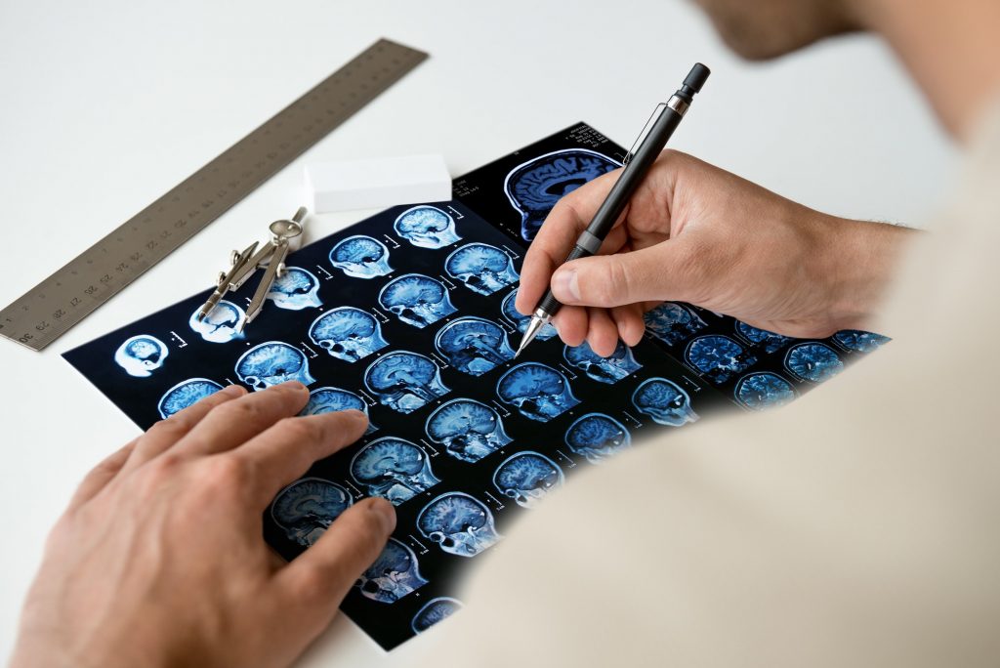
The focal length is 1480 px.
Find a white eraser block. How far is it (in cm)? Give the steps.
Pixel: (377, 182)
Edges: (306, 187), (450, 177)
Apparent size = √((450 - 306)² + (187 - 177)²) = 144 px
True size ≈ 6.3 cm
Depth = focal length · true size / apparent size = 1480 · 6.3 / 144 = 64.8 cm
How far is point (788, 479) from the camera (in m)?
0.40
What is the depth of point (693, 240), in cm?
57.6
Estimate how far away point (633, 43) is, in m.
0.76
